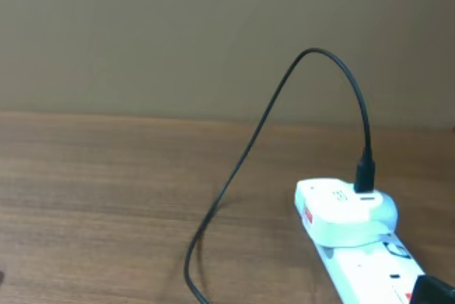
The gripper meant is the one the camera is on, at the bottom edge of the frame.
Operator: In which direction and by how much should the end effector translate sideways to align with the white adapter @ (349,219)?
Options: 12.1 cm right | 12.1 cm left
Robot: 12.1 cm right
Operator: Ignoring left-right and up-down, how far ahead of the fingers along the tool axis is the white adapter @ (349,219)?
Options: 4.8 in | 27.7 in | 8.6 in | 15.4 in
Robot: 8.6 in
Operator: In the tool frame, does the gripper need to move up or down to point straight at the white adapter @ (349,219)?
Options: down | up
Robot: down
